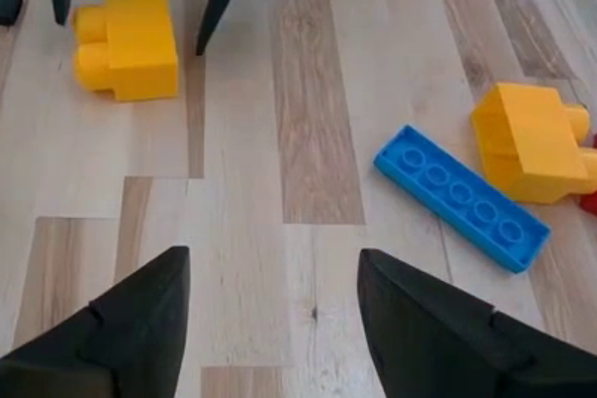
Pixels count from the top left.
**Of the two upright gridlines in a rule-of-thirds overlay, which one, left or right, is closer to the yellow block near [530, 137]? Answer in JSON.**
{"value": "right"}

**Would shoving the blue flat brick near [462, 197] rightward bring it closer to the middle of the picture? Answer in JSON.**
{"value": "no"}

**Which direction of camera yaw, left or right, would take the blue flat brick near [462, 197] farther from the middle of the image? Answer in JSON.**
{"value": "left"}

